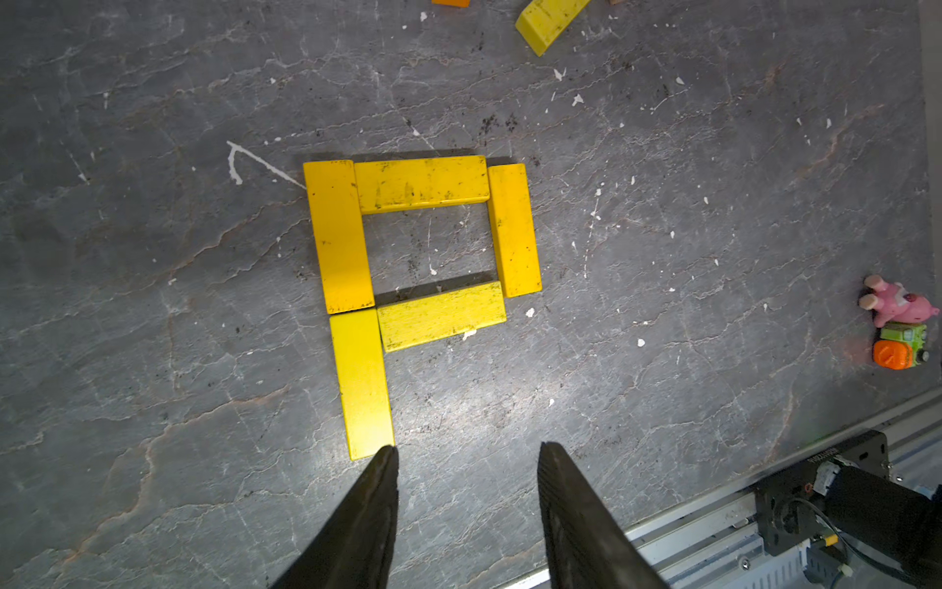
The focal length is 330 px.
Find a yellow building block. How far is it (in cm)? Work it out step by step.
Pixel: (508, 205)
Endpoints: (491, 233), (533, 227)
Apparent size = sqrt((533 - 491)**2 + (233 - 227)**2) = 42 px
Real size ~ 3.2 cm
Distance = focal length * real size / apparent size = 330 * 3.2 / 42 = 25.1 cm
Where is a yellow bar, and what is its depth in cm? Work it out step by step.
Pixel: (404, 185)
Endpoints: (358, 189), (486, 176)
Apparent size = sqrt((486 - 358)**2 + (189 - 176)**2) = 129 px
Real size ~ 8.8 cm
Distance = focal length * real size / apparent size = 330 * 8.8 / 129 = 22.5 cm
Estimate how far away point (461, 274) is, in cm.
24.7
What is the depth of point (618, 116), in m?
0.281
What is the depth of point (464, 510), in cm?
25.1
